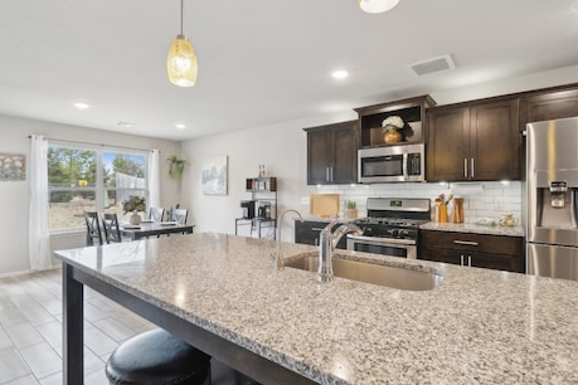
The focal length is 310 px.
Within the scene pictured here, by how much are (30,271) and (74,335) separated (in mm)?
4050

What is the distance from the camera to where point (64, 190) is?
17.1ft

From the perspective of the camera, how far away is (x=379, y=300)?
3.32ft

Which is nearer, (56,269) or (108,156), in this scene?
(56,269)

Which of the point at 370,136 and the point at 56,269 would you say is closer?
the point at 370,136

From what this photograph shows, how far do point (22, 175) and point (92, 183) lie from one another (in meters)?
1.00

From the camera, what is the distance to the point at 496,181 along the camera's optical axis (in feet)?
10.4

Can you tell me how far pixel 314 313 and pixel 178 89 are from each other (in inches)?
129

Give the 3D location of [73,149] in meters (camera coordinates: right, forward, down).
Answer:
(-3.70, 5.33, -0.74)

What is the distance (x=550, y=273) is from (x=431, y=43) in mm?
2011

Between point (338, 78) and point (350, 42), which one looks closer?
point (350, 42)

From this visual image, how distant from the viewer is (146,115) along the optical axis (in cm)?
458

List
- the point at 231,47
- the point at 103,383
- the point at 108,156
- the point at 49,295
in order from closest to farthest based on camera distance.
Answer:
the point at 103,383 → the point at 231,47 → the point at 49,295 → the point at 108,156

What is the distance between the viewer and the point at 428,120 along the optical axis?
11.1ft

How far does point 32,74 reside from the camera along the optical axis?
3.03 m

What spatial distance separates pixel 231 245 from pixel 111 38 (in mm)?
1811

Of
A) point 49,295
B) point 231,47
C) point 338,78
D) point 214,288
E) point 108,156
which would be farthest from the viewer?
point 108,156

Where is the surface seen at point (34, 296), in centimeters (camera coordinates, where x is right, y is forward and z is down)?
(-303, 368, 124)

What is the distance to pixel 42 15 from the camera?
2036mm

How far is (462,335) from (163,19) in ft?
7.79

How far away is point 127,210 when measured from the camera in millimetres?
4377

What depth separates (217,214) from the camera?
20.0 ft

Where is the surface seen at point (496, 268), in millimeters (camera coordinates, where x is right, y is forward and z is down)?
(1792, 2690, 660)
